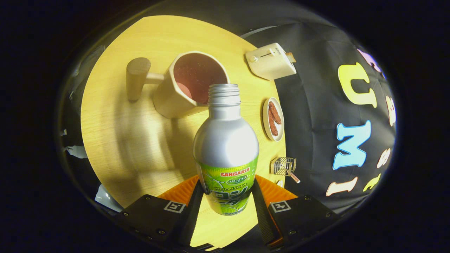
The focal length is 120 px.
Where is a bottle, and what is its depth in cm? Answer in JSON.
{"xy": [225, 140], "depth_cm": 8.4}
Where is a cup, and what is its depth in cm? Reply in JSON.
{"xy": [195, 71], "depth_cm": 15.0}
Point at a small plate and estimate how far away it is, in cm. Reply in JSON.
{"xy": [280, 127], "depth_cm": 51.9}
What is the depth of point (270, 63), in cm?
34.0
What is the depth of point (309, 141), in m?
0.582
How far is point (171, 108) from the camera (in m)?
0.139
